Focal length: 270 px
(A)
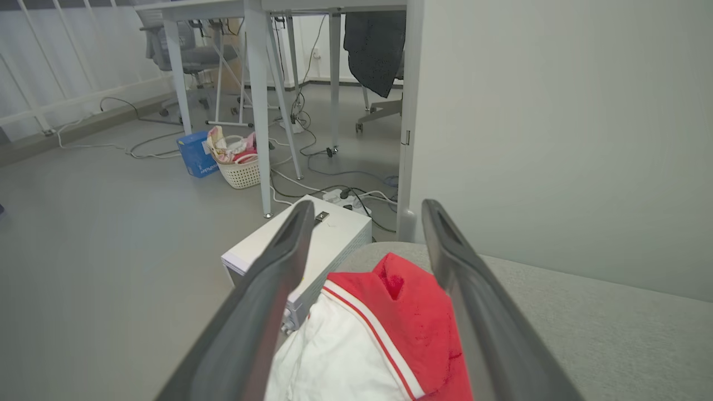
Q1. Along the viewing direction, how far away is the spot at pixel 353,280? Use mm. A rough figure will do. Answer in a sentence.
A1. The image puts the spot at pixel 353,280 at a depth of 305 millimeters.

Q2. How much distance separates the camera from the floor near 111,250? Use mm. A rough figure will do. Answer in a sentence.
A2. The camera is separated from the floor near 111,250 by 968 millimeters.

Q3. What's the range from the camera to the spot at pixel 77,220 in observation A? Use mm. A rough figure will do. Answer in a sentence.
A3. The estimated depth of the spot at pixel 77,220 in observation A from the camera is 1133 millimeters.

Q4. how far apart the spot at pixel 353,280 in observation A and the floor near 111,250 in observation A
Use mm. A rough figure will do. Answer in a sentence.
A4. The vector from the spot at pixel 353,280 in observation A to the floor near 111,250 in observation A has a length of 1122 millimeters.

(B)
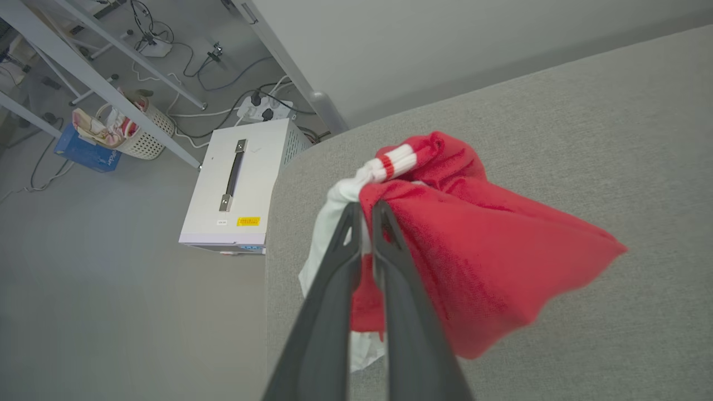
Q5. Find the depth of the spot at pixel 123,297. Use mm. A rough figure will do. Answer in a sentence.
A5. Seen from the camera, the spot at pixel 123,297 lies at a depth of 885 millimeters.

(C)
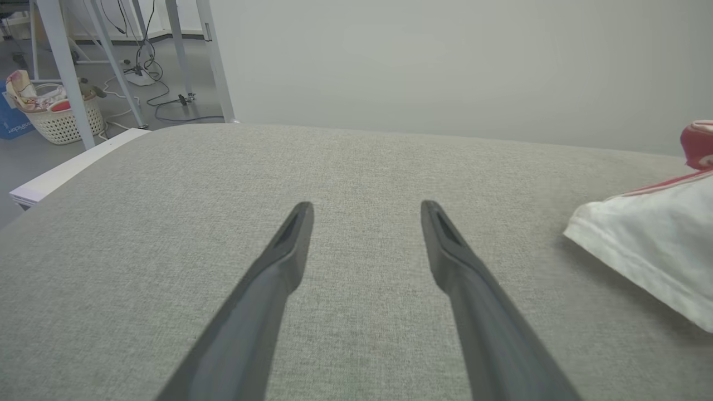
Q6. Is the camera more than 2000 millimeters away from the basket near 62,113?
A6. No.

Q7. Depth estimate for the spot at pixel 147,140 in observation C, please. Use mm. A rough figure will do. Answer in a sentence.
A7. The camera sees the spot at pixel 147,140 in observation C at a depth of 360 millimeters.

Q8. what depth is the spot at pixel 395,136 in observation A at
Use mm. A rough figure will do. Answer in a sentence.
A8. The distance between the lens and the spot at pixel 395,136 in observation A is 1751 millimeters.

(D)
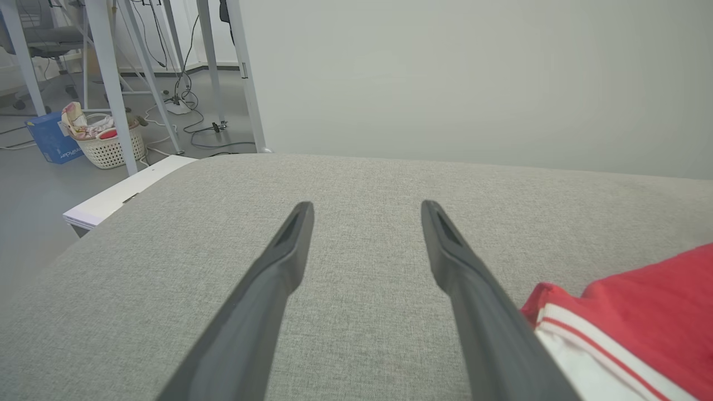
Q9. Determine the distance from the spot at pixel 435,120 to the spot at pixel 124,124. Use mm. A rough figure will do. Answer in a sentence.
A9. The segment joining the spot at pixel 435,120 and the spot at pixel 124,124 has a length of 981 millimeters.

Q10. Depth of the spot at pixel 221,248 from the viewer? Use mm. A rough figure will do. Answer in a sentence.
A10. From the look of it, the spot at pixel 221,248 is 258 millimeters from the camera.

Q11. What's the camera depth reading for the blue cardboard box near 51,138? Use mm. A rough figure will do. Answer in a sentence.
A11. The distance between the lens and the blue cardboard box near 51,138 is 1089 millimeters.

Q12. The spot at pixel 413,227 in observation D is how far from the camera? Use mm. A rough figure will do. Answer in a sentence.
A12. The distance between the camera and the spot at pixel 413,227 in observation D comes out to 277 millimeters.

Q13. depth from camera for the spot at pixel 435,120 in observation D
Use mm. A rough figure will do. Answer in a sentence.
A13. Relative to the camera, the spot at pixel 435,120 in observation D sits at a depth of 603 millimeters.

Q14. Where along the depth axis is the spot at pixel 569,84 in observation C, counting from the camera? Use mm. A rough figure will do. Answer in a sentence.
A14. The spot at pixel 569,84 in observation C sits 534 millimeters from the camera.

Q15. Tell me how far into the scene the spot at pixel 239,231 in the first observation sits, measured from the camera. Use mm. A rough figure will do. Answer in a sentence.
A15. The image puts the spot at pixel 239,231 in the first observation at a depth of 1015 millimeters.

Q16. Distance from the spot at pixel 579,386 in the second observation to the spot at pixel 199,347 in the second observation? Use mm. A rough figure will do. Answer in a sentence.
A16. The Euclidean distance from the spot at pixel 199,347 in the second observation to the spot at pixel 579,386 in the second observation measures 845 millimeters.

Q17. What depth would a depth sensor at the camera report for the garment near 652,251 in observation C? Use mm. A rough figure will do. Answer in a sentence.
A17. The garment near 652,251 in observation C sits 175 millimeters from the camera.

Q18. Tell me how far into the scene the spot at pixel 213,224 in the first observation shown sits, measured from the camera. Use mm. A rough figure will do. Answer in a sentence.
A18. From the look of it, the spot at pixel 213,224 in the first observation shown is 1065 millimeters from the camera.

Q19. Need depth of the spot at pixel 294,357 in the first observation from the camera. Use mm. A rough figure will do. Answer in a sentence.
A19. Seen from the camera, the spot at pixel 294,357 in the first observation lies at a depth of 276 millimeters.

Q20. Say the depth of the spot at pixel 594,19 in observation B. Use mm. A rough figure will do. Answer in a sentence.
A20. The spot at pixel 594,19 in observation B sits 442 millimeters from the camera.

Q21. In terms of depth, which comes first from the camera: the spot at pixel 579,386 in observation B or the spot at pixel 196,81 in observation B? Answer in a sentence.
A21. Between the spot at pixel 196,81 in observation B and the spot at pixel 579,386 in observation B, the nearer to the camera turns out to be the spot at pixel 579,386 in observation B.

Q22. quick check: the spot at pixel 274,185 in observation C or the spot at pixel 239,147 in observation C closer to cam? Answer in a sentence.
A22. Depth-wise, of the spot at pixel 274,185 in observation C and the spot at pixel 239,147 in observation C, the nearer is the spot at pixel 274,185 in observation C.

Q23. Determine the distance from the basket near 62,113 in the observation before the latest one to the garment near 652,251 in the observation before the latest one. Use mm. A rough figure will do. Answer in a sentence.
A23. The segment joining the basket near 62,113 in the observation before the latest one and the garment near 652,251 in the observation before the latest one has a length of 1529 millimeters.

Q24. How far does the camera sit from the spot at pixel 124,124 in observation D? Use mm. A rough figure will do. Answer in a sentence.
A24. The spot at pixel 124,124 in observation D has a depth from the camera of 873 millimeters.

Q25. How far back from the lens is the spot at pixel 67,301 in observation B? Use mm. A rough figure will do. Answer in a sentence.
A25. Relative to the camera, the spot at pixel 67,301 in observation B sits at a depth of 978 millimeters.

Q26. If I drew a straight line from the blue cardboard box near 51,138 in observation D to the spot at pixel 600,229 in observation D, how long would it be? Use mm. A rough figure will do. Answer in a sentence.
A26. The 3D distance between the blue cardboard box near 51,138 in observation D and the spot at pixel 600,229 in observation D comes to 1770 millimeters.

